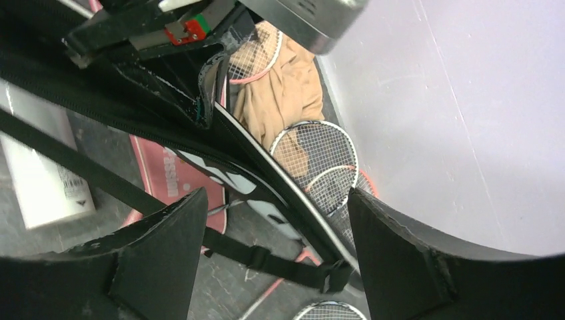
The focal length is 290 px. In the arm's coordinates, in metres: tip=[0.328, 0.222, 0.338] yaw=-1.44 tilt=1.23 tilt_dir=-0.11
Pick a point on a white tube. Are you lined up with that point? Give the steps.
White tube: pixel (52, 190)
Going straight down, the gripper lands at: (153, 223)
Gap right in the picture ~ -0.118 m
Gap up in the picture ~ 0.029 m
Picture right, in the arm's axes = (cos(yaw), sin(yaw)) = (cos(-1.44), sin(-1.44)) = (0.130, -0.991)
Picture up, in the arm's axes = (-sin(yaw), cos(yaw)) = (0.991, 0.130)
Move = gap right * picture right + gap up * picture up = -0.118 * (0.130, -0.991) + 0.029 * (0.991, 0.130) = (0.013, 0.121) m
Goal = tip + move = (0.328, 0.222) + (0.013, 0.121) = (0.341, 0.343) m
Length of the move = sqrt(0.013**2 + 0.121**2) = 0.122 m
Lined up (within 0.02 m)? 0.122 >= 0.02, so no
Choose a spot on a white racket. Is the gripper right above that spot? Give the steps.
White racket: pixel (254, 58)
Going straight down, the gripper lands at: (153, 223)
Gap right in the picture ~ 0.130 m
Gap up in the picture ~ 0.296 m
Picture right, in the arm's axes = (cos(yaw), sin(yaw)) = (cos(-1.44), sin(-1.44)) = (0.130, -0.991)
Picture up, in the arm's axes = (-sin(yaw), cos(yaw)) = (0.991, 0.130)
Move = gap right * picture right + gap up * picture up = 0.130 * (0.130, -0.991) + 0.296 * (0.991, 0.130) = (0.310, -0.090) m
Goal = tip + move = (0.328, 0.222) + (0.310, -0.090) = (0.638, 0.132) m
Length of the move = sqrt(0.310**2 + (-0.090)**2) = 0.323 m
Lined up (within 0.02 m)? 0.323 >= 0.02, so no
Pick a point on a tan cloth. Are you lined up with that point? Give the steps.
Tan cloth: pixel (279, 99)
Going straight down, the gripper lands at: (153, 223)
Gap right in the picture ~ 0.180 m
Gap up in the picture ~ 0.223 m
Picture right, in the arm's axes = (cos(yaw), sin(yaw)) = (cos(-1.44), sin(-1.44)) = (0.130, -0.991)
Picture up, in the arm's axes = (-sin(yaw), cos(yaw)) = (0.991, 0.130)
Move = gap right * picture right + gap up * picture up = 0.180 * (0.130, -0.991) + 0.223 * (0.991, 0.130) = (0.244, -0.149) m
Goal = tip + move = (0.328, 0.222) + (0.244, -0.149) = (0.572, 0.073) m
Length of the move = sqrt(0.244**2 + (-0.149)**2) = 0.286 m
Lined up (within 0.02 m)? 0.286 >= 0.02, so no
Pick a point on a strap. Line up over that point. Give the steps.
Strap: pixel (285, 268)
Going straight down, the gripper lands at: (153, 223)
Gap right in the picture ~ 0.073 m
Gap up in the picture ~ -0.047 m
Picture right, in the arm's axes = (cos(yaw), sin(yaw)) = (cos(-1.44), sin(-1.44)) = (0.130, -0.991)
Picture up, in the arm's axes = (-sin(yaw), cos(yaw)) = (0.991, 0.130)
Move = gap right * picture right + gap up * picture up = 0.073 * (0.130, -0.991) + (-0.047) * (0.991, 0.130) = (-0.037, -0.078) m
Goal = tip + move = (0.328, 0.222) + (-0.037, -0.078) = (0.291, 0.144) m
Length of the move = sqrt((-0.037)**2 + (-0.078)**2) = 0.086 m
Lined up already (within 0.02 m)? 0.086 >= 0.02, so no
